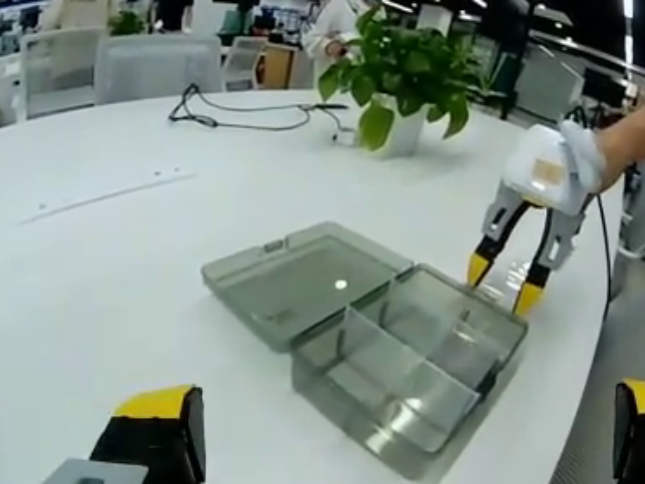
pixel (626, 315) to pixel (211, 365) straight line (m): 0.419
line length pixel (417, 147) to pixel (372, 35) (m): 0.297
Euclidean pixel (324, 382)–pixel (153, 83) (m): 1.125
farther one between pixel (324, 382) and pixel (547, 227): pixel (547, 227)
